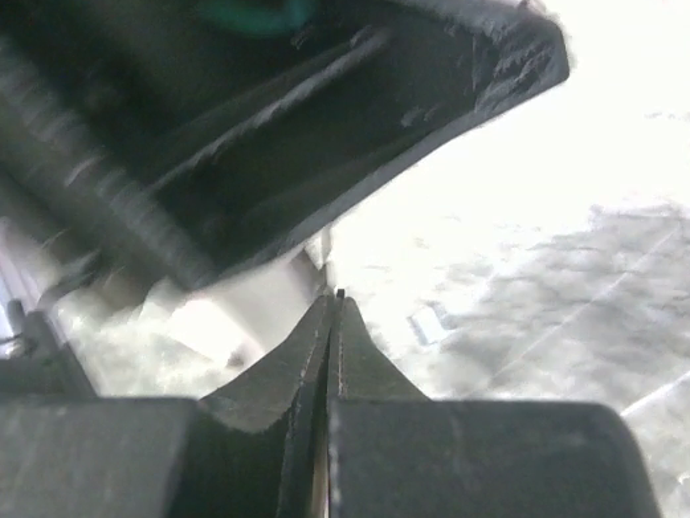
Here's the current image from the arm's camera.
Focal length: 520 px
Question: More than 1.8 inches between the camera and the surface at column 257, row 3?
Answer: yes

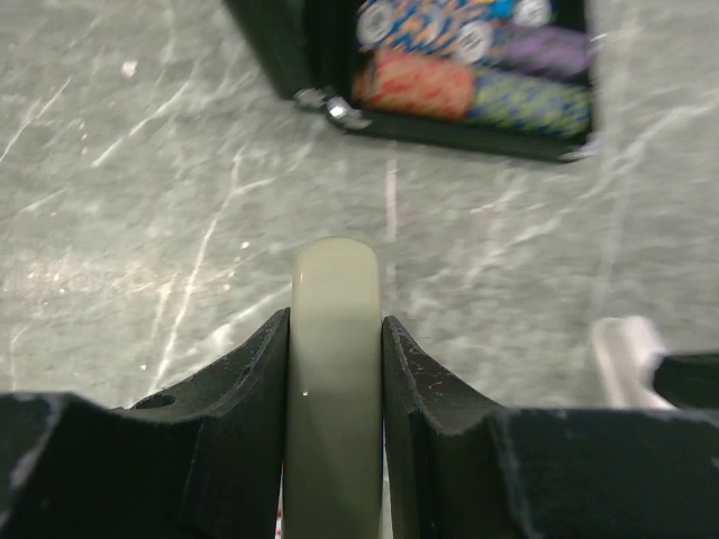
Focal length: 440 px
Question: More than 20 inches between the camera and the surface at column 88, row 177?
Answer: no

